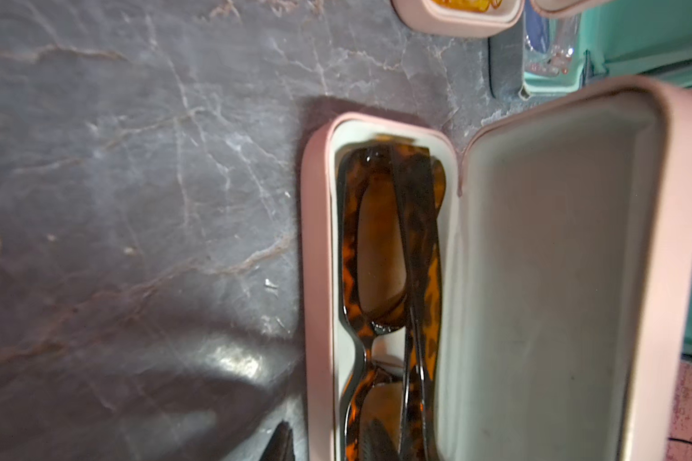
Compute the distance along the gripper's forward axis from the finger tips to the lid near (574, 229). Report lengths in centimetres. 1.6 cm
Operator check: the lid near (574, 229) left or right of TCP? Right
